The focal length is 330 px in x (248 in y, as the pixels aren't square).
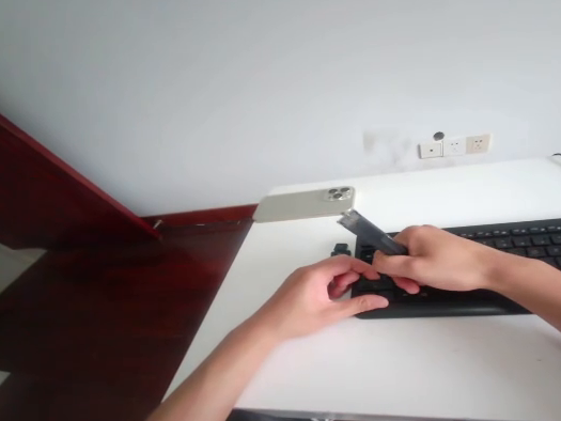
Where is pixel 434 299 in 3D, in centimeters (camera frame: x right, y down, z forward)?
(15.1, 11.4, 29.1)

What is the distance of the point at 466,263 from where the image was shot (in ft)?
0.775

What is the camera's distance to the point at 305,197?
21.55 inches

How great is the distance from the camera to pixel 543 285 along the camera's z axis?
196 mm

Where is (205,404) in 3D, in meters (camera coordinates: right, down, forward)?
(-0.065, 0.217, 0.272)

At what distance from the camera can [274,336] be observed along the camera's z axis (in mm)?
297

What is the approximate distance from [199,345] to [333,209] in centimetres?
29.7

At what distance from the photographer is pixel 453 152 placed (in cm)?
123.3

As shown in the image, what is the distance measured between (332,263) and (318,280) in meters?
0.029

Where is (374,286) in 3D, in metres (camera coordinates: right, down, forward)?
(0.099, 0.106, 0.332)

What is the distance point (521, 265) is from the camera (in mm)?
216

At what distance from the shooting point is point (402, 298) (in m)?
0.306

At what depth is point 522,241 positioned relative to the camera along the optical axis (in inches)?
12.00

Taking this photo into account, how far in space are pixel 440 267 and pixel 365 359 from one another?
0.132 m

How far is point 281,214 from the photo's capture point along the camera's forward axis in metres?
0.541
